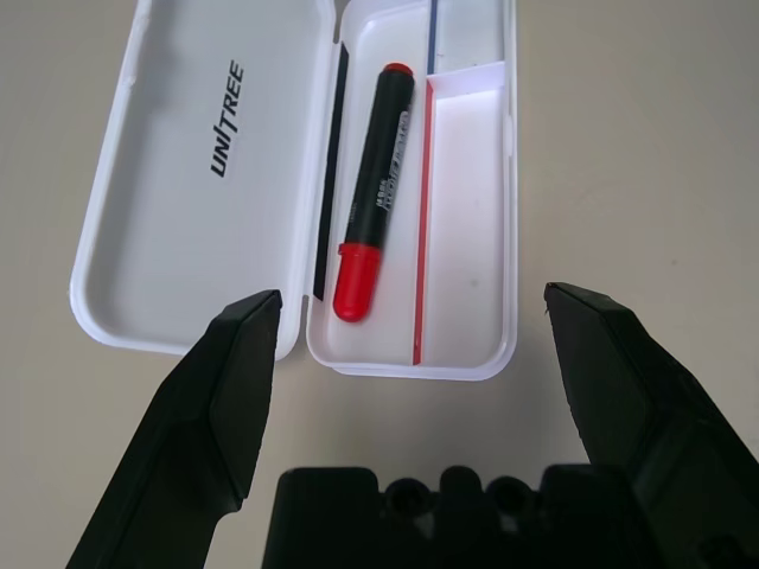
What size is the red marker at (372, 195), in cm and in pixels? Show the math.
Actual size ≈ 12.4 cm
Opposite edges: (346, 320), (400, 64)
Apparent size = √((400 − 346)² + (320 − 64)²) = 262 px
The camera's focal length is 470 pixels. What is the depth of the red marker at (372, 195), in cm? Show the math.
Distance = focal length × actual size / apparent size = 470 × 12.4 / 262 = 22.2 cm
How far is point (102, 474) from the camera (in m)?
0.234
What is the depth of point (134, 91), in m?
0.159
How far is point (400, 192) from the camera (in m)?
0.219
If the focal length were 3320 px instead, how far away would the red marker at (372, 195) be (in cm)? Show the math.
Distance = focal length × actual size / apparent size = 3320 × 12.4 / 262 = 157.1 cm
